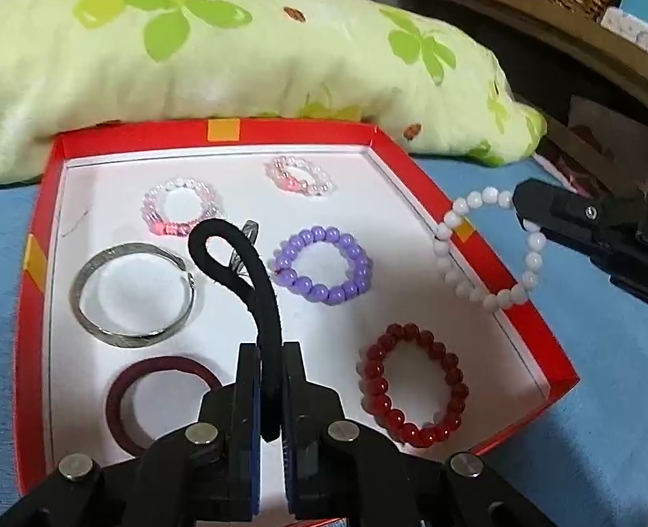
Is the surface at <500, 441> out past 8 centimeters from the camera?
Yep.
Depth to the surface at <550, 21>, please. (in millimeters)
480 millimeters.
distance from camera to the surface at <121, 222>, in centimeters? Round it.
21 centimeters.
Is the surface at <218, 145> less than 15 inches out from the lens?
Yep.
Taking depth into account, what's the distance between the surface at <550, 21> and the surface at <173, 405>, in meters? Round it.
0.70 meters.
